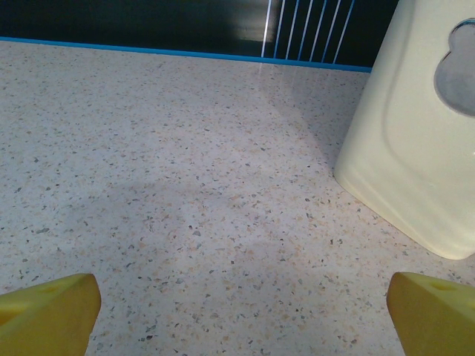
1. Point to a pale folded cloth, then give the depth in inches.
I don't see any pale folded cloth in this image.
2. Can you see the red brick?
No.
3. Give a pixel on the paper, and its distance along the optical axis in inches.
I can't see the paper here.
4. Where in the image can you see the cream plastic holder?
[415, 133]
